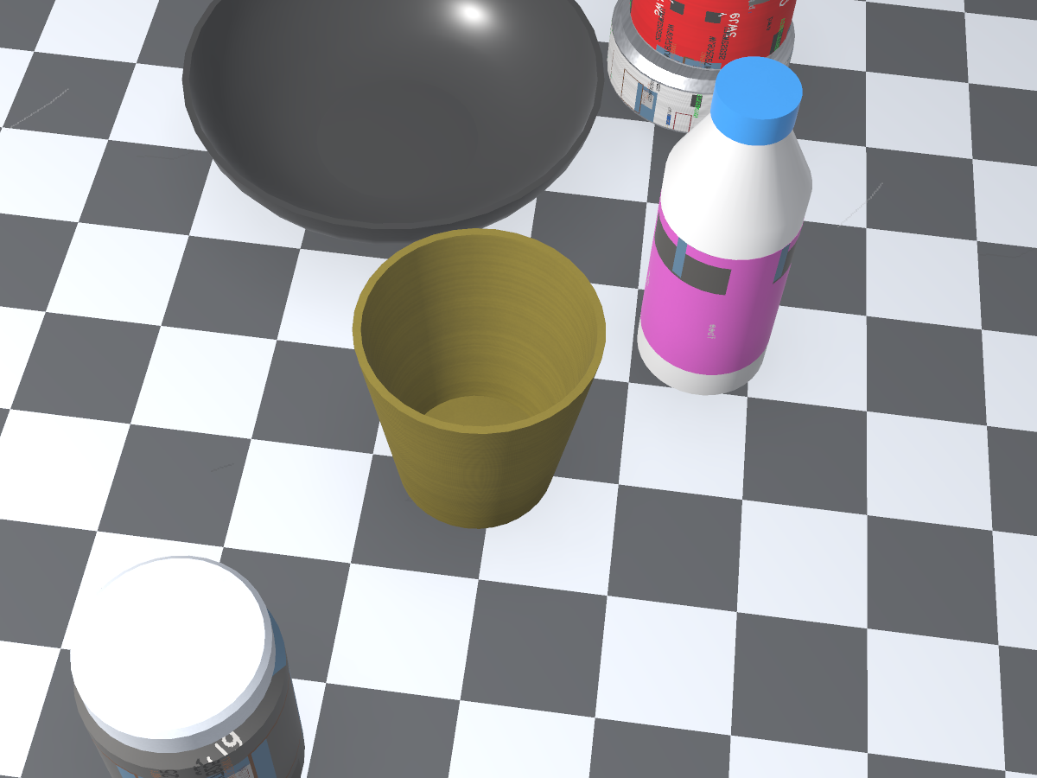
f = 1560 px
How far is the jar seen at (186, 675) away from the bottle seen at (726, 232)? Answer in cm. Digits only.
24.4
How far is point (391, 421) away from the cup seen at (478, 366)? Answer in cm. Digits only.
8.5
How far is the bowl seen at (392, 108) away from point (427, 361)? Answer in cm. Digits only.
16.5
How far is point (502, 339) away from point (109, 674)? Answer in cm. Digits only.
21.5
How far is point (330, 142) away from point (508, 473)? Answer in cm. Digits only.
22.3
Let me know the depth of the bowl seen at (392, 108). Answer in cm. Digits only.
72.6
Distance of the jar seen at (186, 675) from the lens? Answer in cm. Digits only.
46.4
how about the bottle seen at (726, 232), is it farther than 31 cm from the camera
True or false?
True.
